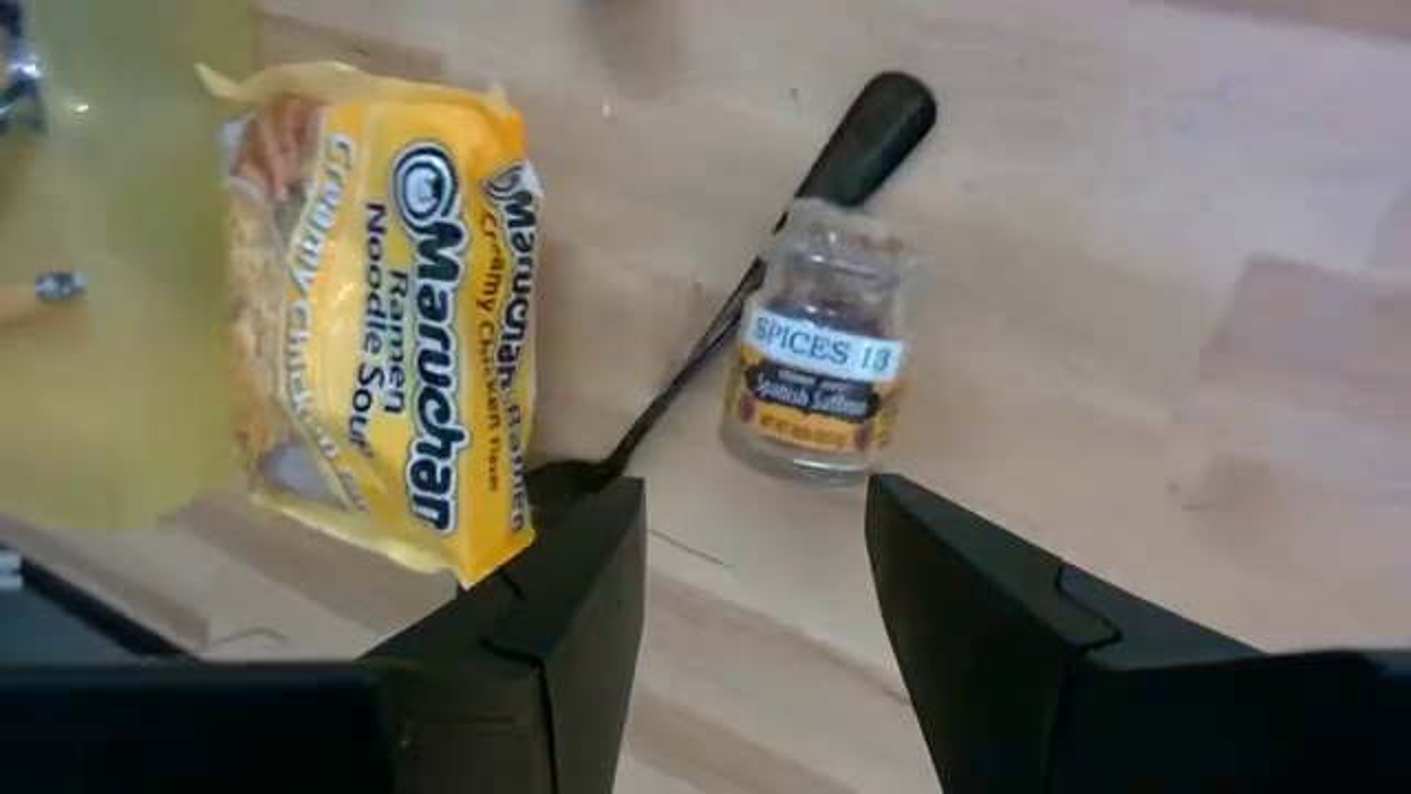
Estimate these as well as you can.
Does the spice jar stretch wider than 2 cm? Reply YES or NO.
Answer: YES
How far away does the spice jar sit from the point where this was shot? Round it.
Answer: ~15 cm
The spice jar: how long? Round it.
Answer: ~6 cm
